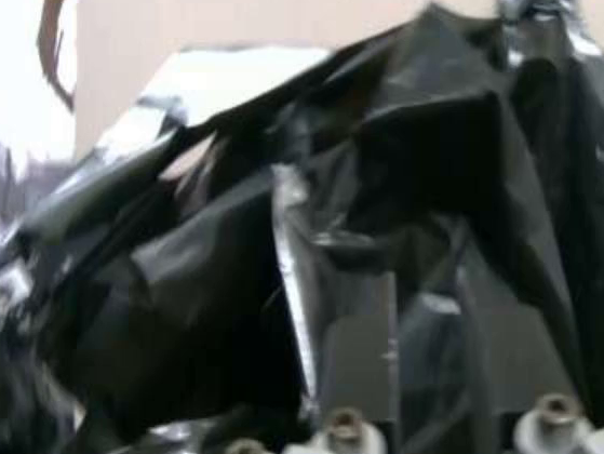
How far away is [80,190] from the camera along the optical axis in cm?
20.7

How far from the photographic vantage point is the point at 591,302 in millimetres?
313

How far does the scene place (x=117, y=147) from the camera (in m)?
0.214

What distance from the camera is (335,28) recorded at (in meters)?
0.485

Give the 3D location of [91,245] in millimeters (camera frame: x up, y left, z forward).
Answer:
(-6, 77, 210)

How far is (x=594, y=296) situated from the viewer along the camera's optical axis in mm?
311

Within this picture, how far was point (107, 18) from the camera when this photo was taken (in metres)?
0.681

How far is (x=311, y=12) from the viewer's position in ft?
1.640

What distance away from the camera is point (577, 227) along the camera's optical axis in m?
0.321

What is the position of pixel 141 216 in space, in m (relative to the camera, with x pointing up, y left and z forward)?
(0.003, 0.060, 0.215)

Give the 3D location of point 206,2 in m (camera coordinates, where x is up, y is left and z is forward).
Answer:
(0.176, 0.096, 0.582)

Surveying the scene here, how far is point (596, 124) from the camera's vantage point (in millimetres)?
318
